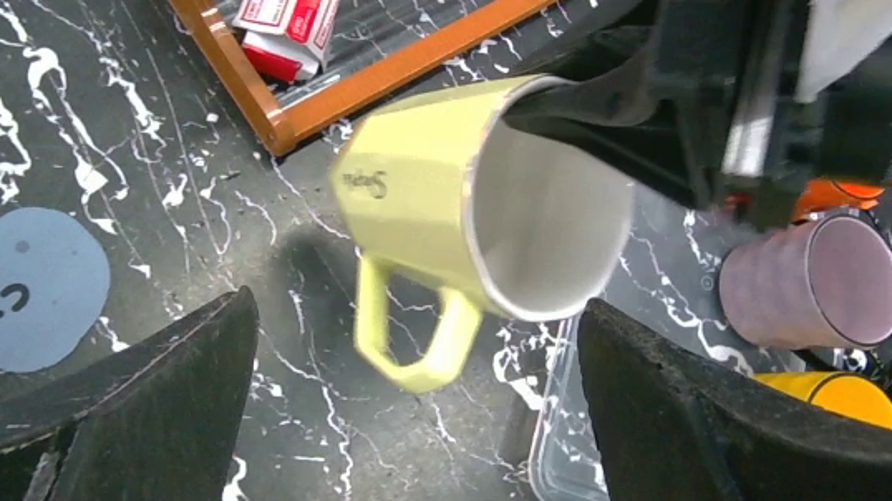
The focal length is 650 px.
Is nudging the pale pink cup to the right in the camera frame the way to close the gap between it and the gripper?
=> no
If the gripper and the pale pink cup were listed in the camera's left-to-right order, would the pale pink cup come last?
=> yes
